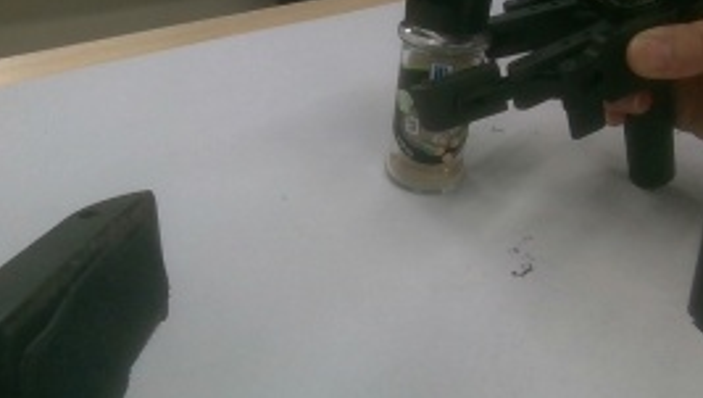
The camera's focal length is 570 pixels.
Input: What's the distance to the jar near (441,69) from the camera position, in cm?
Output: 24.7 centimeters
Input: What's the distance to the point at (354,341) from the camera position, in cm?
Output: 20.7 centimeters
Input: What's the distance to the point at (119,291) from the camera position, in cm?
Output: 7.9 centimeters
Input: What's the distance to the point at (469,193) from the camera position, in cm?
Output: 29.0 centimeters
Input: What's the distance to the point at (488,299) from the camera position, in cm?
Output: 22.9 centimeters
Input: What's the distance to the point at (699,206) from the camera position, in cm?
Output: 29.6 centimeters
